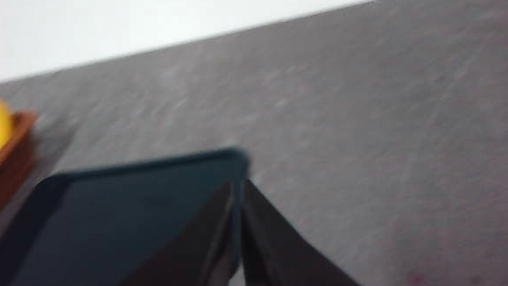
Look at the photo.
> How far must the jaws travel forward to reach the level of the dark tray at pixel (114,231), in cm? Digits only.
21.6
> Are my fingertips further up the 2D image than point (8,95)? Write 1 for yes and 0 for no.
0
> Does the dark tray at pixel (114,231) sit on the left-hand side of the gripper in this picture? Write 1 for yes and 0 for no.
1
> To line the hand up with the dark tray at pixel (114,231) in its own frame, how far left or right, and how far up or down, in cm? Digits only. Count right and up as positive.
(-12.0, -19.3)
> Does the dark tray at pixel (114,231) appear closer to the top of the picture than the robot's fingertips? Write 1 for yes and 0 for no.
0
